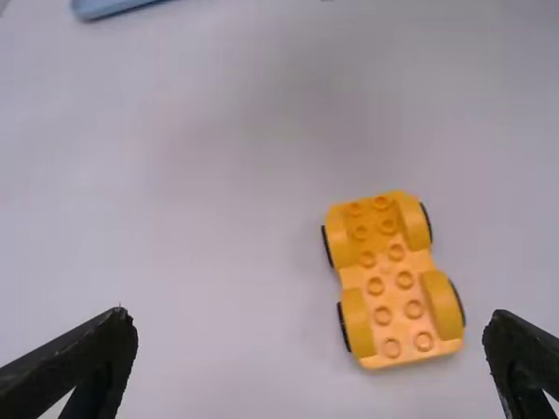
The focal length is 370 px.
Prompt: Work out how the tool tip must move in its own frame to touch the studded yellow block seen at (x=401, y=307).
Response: right by 4.8 cm, down by 6.0 cm, forward by 7.3 cm

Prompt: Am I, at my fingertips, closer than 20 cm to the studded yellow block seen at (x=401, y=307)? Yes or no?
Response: yes

